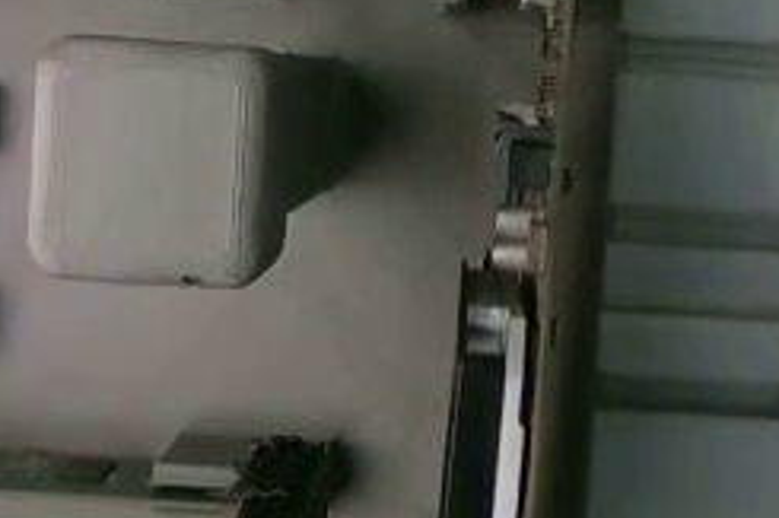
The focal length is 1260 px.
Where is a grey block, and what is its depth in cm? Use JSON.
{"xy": [176, 150], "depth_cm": 14.6}
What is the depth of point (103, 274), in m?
0.148
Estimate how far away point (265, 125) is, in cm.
14.9
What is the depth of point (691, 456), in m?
0.295
